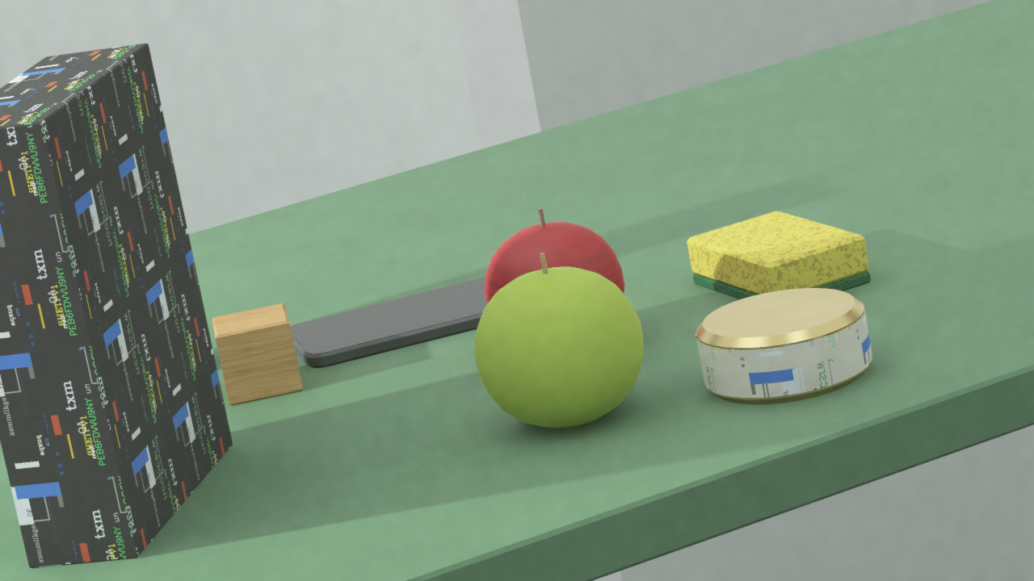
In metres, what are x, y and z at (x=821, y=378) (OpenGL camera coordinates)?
(0.149, -0.043, -1.669)

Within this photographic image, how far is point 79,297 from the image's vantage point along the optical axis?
1587mm

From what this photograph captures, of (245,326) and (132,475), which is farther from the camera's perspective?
(245,326)

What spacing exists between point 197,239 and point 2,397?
61.6 cm

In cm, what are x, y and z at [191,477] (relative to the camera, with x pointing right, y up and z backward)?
(-16.3, -9.3, -170.3)

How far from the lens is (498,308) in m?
1.677

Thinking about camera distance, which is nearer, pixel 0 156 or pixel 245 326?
pixel 0 156

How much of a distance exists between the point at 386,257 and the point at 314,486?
0.424 metres

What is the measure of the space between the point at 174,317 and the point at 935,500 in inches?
81.64

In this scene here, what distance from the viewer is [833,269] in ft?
6.025

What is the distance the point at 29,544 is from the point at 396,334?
1.050 feet

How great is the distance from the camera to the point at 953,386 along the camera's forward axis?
65.04 inches

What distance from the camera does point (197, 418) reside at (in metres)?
1.722

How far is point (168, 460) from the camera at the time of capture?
1.675m

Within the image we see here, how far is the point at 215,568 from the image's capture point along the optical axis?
62.52 inches

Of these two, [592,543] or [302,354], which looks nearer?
[592,543]

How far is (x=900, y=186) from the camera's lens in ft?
6.673
